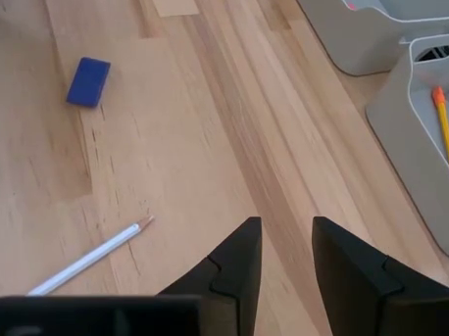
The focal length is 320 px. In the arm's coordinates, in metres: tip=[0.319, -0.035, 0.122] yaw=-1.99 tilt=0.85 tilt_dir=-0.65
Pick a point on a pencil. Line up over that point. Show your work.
Pencil: pixel (447, 134)
Spot straight below the gripper: (229, 283)
Gap right in the image ≈ 0.227 m
Gap up in the image ≈ 0.157 m
Image right, in the arm's axes = (cos(yaw), sin(yaw)) = (cos(-1.99), sin(-1.99)) = (-0.407, -0.913)
Image up, in the arm's axes = (-sin(yaw), cos(yaw)) = (0.913, -0.407)
Move = gap right × image right + gap up × image up = 0.227 × (-0.407, -0.913) + 0.157 × (0.913, -0.407) = (0.051, -0.271) m
New position = tip + move = (0.319, -0.035) + (0.051, -0.271) = (0.370, -0.306) m
Distance to move = √(0.051² + (-0.271)²) = 0.276 m
Already lined up (within 0.02 m)? 0.276 ≥ 0.02, so no
